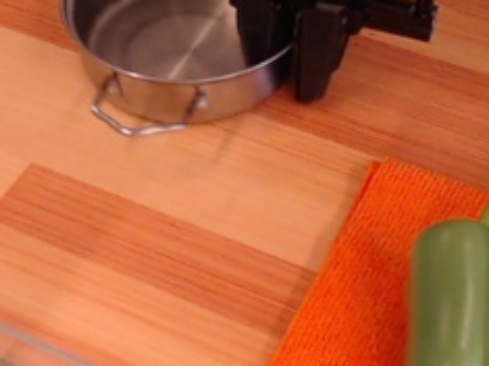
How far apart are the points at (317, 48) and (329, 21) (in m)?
0.014
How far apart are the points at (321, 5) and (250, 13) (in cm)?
2.7
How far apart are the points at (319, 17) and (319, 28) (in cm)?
0.5
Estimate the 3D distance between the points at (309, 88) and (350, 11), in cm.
4.0
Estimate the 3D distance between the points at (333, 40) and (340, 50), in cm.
0.5
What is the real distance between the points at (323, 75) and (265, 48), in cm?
2.4
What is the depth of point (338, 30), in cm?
45.8
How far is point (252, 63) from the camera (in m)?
0.483
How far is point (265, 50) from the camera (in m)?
0.476
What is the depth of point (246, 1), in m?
0.464
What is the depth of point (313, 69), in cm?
47.4
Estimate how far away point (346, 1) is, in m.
0.455
